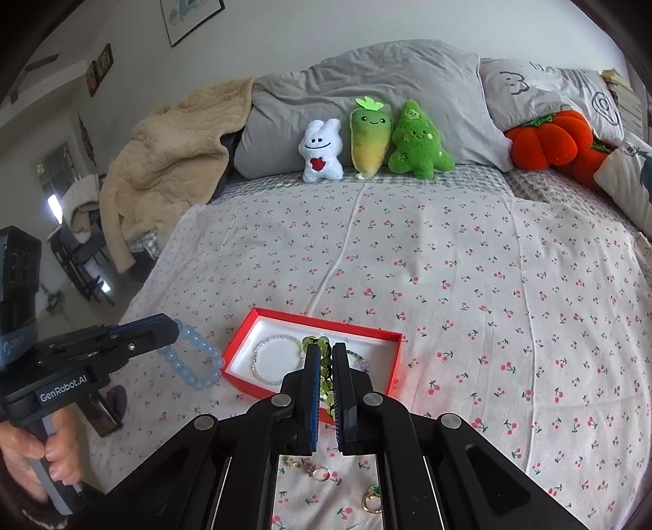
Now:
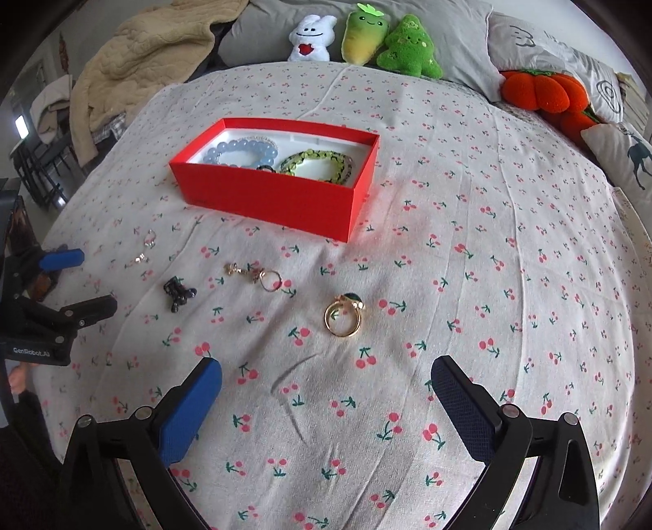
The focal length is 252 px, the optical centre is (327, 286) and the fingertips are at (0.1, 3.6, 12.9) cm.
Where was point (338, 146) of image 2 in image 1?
[366, 344]
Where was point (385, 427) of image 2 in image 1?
out of view
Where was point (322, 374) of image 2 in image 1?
out of view
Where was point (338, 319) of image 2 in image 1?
[372, 500]
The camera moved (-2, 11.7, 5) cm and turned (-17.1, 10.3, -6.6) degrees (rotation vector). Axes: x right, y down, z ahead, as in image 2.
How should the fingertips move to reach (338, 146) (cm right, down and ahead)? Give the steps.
In image 1: (366, 344)
Lens distortion: too large to triangulate
Depth by eye ≈ 21.2 cm
Right of the camera ≈ 1.1 cm
Down from the camera ≈ -13.3 cm
From the fingertips = (right, down, depth) - fingertips = (1.1, -13.3, 21.2) - (0.1, 3.6, 12.9) = (1.0, -16.9, 8.3) cm
Would the fingertips close on that exact spot? no
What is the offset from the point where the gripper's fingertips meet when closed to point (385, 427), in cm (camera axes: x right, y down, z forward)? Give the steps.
In image 1: out of view, so can't triangulate
Depth by eye ≈ 12.5 cm
Right of the camera ≈ 3.3 cm
Down from the camera ≈ 8.1 cm
From the fingertips = (right, down, depth) - fingertips = (3.3, 8.1, 12.5) - (0.1, 3.6, 12.9) = (3.2, 4.5, -0.4) cm
Would the fingertips close on that exact spot? no
